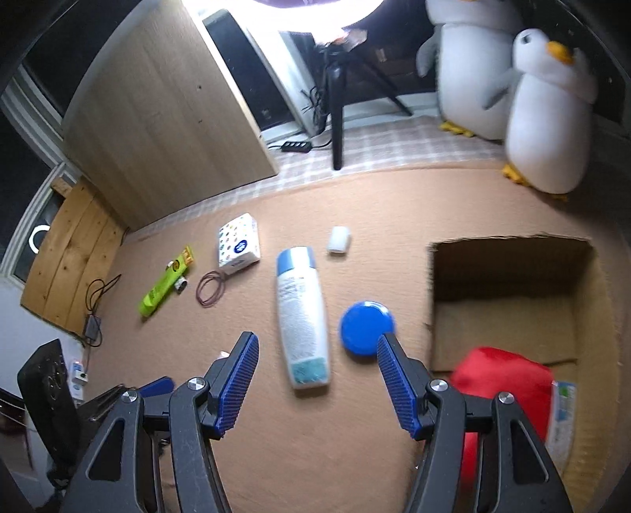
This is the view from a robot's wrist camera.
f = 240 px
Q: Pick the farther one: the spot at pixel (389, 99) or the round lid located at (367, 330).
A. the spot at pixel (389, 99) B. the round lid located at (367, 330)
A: A
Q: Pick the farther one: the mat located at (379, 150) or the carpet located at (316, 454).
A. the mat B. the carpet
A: A
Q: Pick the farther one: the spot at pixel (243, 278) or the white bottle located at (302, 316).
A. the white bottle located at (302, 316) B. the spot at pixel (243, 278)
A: B
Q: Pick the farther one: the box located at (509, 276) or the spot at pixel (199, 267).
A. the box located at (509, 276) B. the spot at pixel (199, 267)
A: B
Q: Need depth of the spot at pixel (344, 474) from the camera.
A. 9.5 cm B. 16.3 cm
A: B
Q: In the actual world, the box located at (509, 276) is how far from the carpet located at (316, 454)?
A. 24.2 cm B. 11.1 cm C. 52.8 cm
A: A
